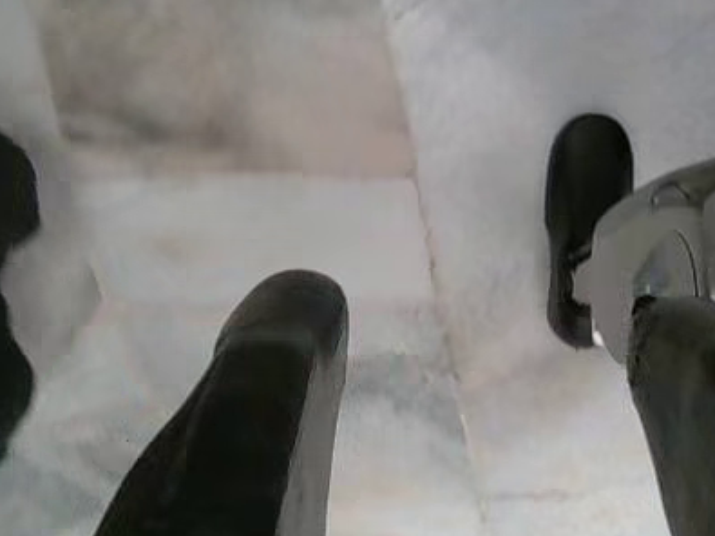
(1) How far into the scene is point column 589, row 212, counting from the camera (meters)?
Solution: 0.567
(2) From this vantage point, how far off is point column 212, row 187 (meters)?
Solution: 0.659
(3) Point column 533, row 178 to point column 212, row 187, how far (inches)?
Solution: 11.0
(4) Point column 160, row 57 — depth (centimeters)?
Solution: 64.8
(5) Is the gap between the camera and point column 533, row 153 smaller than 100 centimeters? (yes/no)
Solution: yes
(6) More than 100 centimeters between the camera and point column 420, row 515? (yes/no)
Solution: no
